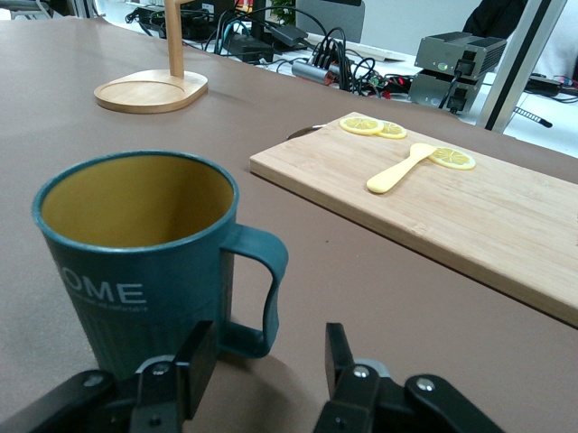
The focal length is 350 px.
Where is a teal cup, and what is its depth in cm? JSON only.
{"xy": [143, 234], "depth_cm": 20.1}
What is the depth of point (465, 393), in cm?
19.5
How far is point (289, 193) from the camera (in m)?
0.351
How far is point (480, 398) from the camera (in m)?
0.193
